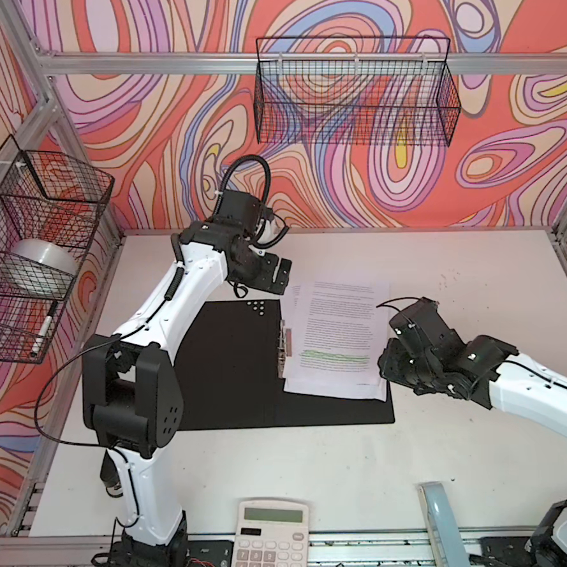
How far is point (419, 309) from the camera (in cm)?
64.8
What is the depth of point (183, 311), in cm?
56.2
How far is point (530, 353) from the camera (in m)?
1.012
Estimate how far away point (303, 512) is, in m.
0.767
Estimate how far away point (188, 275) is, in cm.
58.7
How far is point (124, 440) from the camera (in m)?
0.543
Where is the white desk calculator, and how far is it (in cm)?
(272, 536), 75.5 cm
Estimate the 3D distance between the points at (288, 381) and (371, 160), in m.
0.558
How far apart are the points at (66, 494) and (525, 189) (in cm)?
120.1
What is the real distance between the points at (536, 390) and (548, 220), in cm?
88.9
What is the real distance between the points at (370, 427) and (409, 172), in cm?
61.8
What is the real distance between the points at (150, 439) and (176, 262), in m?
0.218
